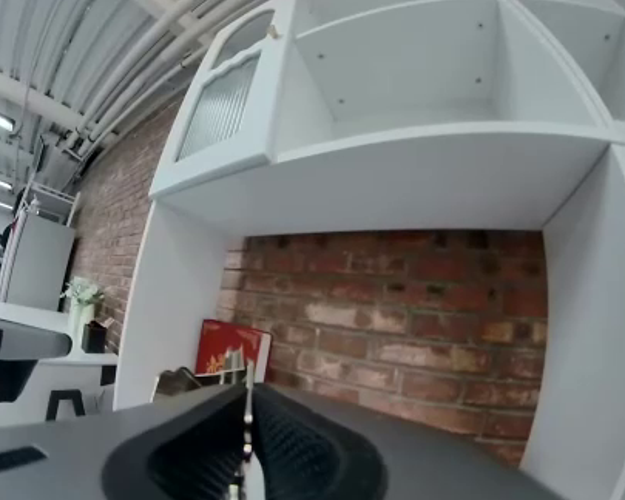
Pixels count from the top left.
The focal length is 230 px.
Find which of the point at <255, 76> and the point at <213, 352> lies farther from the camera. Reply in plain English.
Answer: The point at <213, 352> is the farther one.
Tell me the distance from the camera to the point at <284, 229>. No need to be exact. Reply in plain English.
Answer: Roughly 21 inches from the viewpoint.
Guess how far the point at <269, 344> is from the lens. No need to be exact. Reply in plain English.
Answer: About 17 inches from the camera.
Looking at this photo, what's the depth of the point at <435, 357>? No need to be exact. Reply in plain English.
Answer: The point at <435, 357> sits about 16 inches away.
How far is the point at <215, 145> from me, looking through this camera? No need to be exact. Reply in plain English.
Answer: 13 inches.
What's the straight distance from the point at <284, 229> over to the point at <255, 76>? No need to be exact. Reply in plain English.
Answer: Looks like 12 inches.
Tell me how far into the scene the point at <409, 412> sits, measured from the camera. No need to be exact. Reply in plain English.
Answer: 16 inches from the camera.
